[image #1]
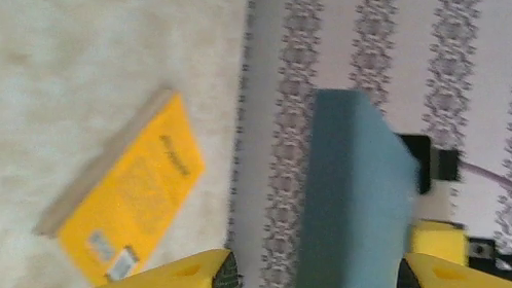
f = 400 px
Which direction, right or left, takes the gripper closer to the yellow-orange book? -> Left
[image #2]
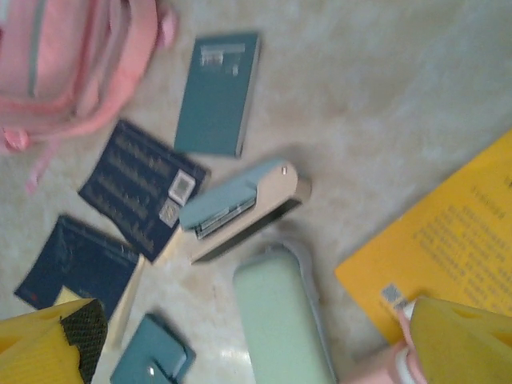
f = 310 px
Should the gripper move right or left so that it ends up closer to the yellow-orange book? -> Right
